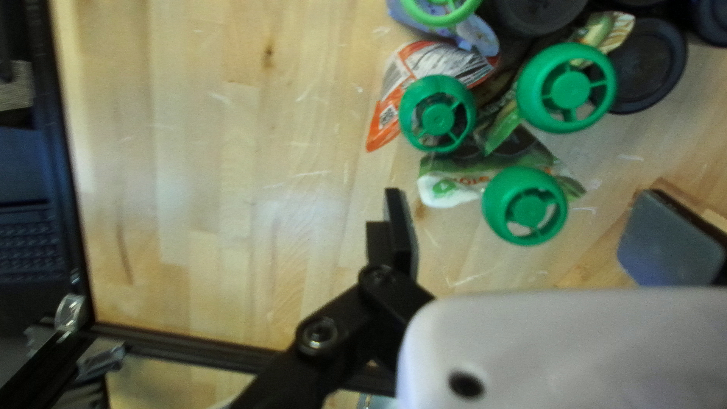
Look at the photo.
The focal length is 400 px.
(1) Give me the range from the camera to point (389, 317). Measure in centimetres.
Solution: Roughly 10.6cm from the viewpoint.
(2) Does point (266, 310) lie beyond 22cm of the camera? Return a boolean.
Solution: True
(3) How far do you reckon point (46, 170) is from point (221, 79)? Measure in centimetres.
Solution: About 18.6cm.
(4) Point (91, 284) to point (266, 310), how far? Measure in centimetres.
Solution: Just about 18.2cm.
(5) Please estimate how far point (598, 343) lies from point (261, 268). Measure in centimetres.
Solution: approx 33.7cm
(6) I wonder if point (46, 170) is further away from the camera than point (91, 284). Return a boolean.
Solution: False
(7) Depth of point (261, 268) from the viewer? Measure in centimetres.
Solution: Estimated at 38.1cm.
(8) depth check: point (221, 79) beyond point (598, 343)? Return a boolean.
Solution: True
